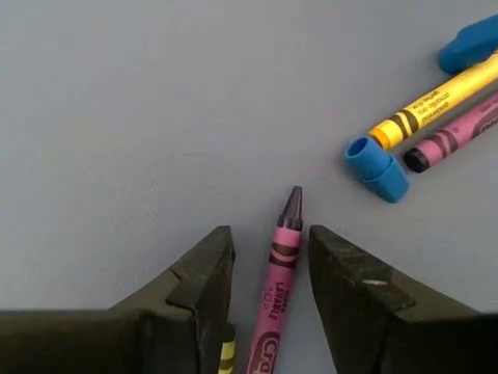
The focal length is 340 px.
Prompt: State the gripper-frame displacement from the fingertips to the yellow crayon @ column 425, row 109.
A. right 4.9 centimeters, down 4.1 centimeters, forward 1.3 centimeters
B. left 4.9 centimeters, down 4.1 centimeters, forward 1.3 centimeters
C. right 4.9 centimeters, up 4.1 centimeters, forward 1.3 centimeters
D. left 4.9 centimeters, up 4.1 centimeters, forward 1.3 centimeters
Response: C.

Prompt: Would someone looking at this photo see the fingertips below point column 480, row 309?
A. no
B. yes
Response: A.

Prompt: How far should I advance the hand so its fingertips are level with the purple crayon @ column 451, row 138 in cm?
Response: 0.9 centimeters

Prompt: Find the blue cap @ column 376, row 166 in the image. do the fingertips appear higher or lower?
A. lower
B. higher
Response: A.

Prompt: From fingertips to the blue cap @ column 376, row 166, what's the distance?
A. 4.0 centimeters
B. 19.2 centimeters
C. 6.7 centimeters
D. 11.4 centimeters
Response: A.

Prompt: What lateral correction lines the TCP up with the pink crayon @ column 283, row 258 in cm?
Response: right 0.3 centimeters

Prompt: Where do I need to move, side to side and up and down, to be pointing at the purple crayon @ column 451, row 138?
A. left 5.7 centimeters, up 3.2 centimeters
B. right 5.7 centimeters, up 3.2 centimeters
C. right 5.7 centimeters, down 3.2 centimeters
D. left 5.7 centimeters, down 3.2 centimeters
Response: B.

